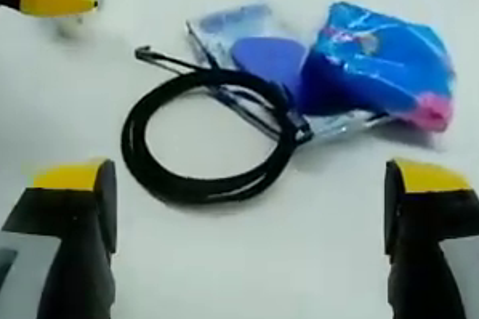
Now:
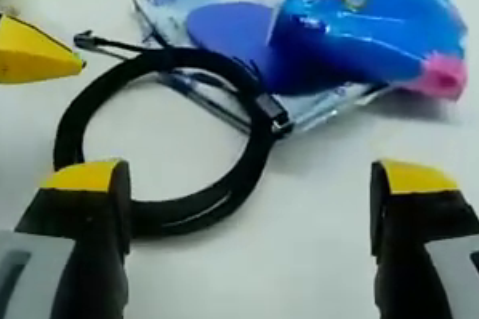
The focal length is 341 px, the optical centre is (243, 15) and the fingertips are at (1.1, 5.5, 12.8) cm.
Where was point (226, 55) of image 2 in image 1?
[264, 78]
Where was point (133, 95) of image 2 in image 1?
[186, 102]
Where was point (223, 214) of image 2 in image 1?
[251, 194]
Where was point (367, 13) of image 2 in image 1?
[378, 57]
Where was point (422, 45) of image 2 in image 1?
[419, 85]
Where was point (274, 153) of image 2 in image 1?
[295, 154]
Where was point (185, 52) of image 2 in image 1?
[230, 73]
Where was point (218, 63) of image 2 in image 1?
[257, 84]
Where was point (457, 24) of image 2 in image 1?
[448, 71]
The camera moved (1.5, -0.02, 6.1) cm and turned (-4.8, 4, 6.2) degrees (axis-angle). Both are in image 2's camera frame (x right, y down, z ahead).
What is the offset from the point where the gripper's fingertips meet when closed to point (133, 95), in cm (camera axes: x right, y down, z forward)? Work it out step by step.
In image 1: (186, 102)
Lens distortion: too large to triangulate
Depth: about 24.3 cm
Right of the camera: about -8.3 cm
Down from the camera: about 6.1 cm
From the fingertips = (right, down, depth) - fingertips = (-8.3, 6.1, 24.3) - (1.1, 5.5, 12.8) = (-9.4, 0.6, 11.5) cm
Between the fingers? no
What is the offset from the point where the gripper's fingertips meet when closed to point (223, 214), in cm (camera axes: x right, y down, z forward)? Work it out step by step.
In image 1: (251, 194)
Lens distortion: noticeable, but triangulation still works here
With the camera's turn undone = (251, 194) rotated by (4.8, -4, -6.2) degrees = (244, 158)
Parallax in y = 158 - 214 = -56 px
Pixels from centre = 158 - 15 = 143 px
Depth = (focal length * move down - pixels from centre * move ahead) / parallax = (341 * (-0.02) - 143 * 6.1) / (-56) = (-6.82 - 872.3) / (-56) = -879.12 / (-56) = 15.7 cm
Right of the camera: about -1.1 cm
Down from the camera: about 10.5 cm
From the fingertips = (right, down, depth) - fingertips = (-1.1, 10.5, 15.7) - (1.1, 5.5, 12.8) = (-2.2, 5.0, 2.9) cm
Between the fingers? no
